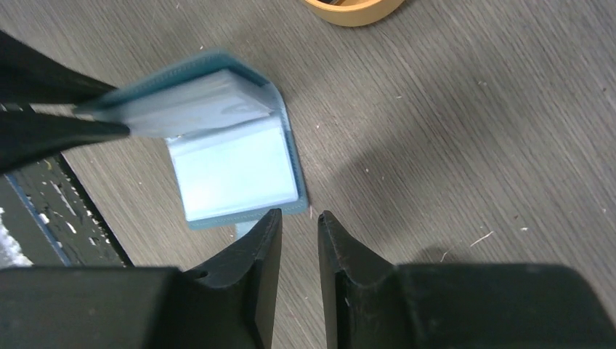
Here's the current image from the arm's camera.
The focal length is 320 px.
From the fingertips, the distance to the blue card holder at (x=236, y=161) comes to 10 centimetres.
